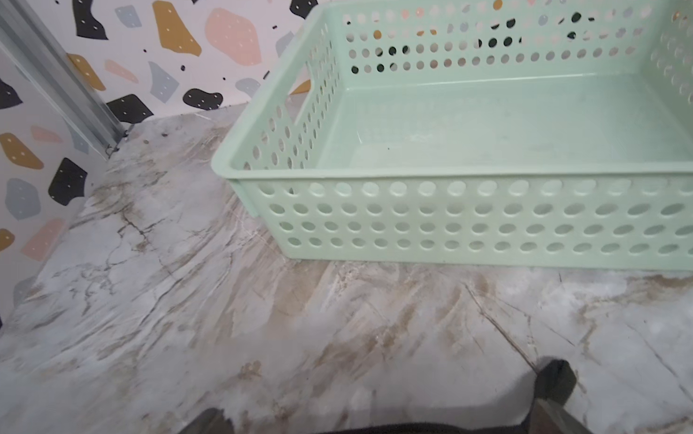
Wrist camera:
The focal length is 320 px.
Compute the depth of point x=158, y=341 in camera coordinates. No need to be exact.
Approximately 21 centimetres
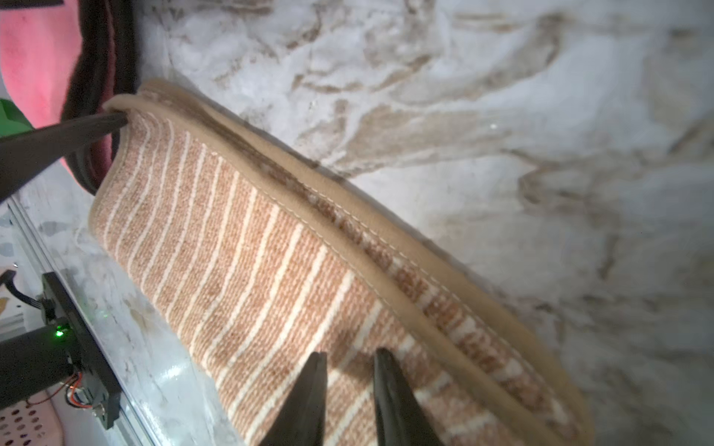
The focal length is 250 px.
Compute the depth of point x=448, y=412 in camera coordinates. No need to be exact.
Approximately 8 centimetres
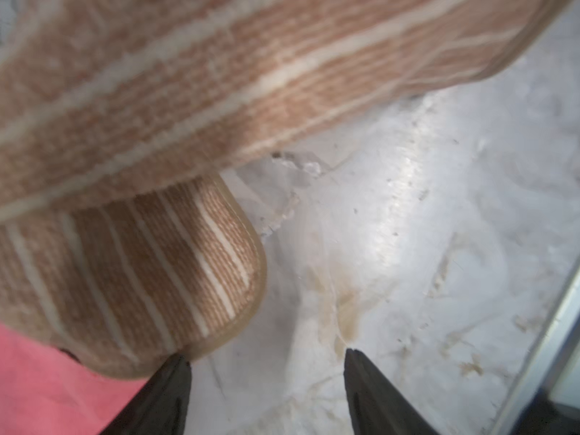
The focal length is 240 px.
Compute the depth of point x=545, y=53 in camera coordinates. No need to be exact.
Approximately 12 centimetres
